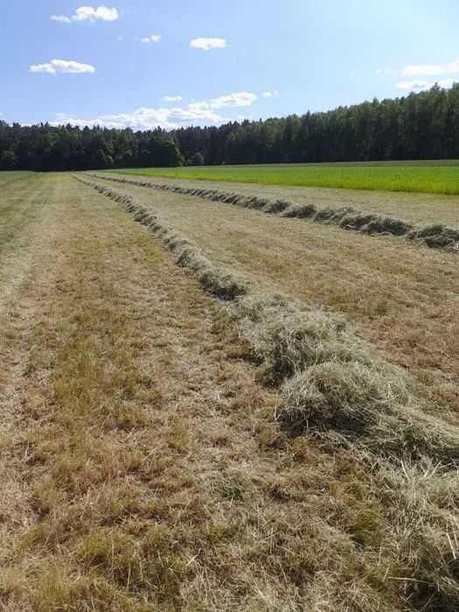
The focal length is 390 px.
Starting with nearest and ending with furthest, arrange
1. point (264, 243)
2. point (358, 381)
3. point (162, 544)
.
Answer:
point (162, 544), point (358, 381), point (264, 243)

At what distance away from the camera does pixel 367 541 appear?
237cm

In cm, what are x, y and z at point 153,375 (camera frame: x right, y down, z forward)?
(-86, 79, 438)

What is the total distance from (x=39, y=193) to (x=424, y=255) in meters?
30.0

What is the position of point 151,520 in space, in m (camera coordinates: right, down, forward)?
(-0.52, 1.42, 2.55)

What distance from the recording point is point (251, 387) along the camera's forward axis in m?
4.12

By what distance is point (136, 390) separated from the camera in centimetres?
408

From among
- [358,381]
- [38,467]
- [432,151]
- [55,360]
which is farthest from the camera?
[432,151]

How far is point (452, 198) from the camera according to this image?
18062mm

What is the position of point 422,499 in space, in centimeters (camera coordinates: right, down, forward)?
(124, 125, 248)

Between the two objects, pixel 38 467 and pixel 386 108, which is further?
pixel 386 108

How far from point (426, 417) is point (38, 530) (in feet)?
9.97

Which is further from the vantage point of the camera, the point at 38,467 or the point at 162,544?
the point at 38,467

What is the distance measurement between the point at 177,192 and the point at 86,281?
75.3 ft

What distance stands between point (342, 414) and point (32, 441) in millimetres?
2719

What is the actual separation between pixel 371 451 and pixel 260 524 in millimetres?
1115

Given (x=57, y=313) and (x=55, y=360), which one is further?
(x=57, y=313)

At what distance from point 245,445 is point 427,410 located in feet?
5.82

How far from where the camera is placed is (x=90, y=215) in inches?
693

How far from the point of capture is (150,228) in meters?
13.5

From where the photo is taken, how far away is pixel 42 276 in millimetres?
8422

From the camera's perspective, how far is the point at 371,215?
1273 cm

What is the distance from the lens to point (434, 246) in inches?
394
